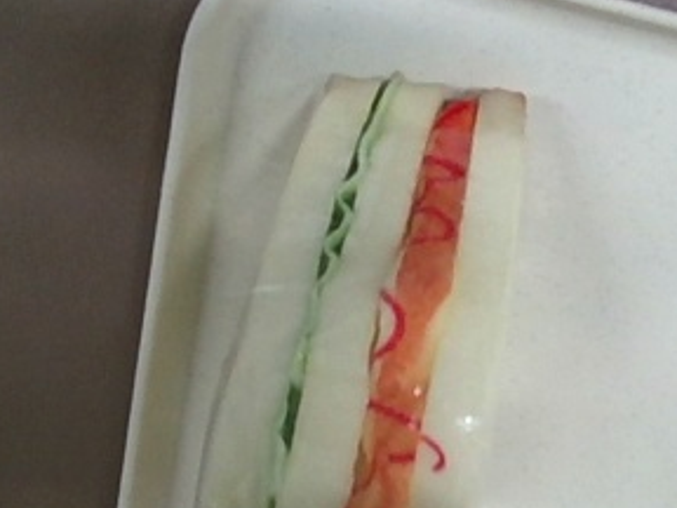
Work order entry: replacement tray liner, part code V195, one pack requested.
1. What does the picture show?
A sandwich with white bread and green and reddish-orange fillings lies in a white tray on a dark surface.
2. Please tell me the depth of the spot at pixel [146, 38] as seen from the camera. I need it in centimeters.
22.2 centimeters
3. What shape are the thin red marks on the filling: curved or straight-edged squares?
Curved
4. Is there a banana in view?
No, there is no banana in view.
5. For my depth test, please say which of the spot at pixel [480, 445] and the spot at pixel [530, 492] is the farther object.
the spot at pixel [530, 492]
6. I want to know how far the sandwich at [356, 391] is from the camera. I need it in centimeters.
15.6 centimeters
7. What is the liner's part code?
The liner's part code is V195.
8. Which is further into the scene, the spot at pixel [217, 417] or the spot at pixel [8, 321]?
the spot at pixel [8, 321]
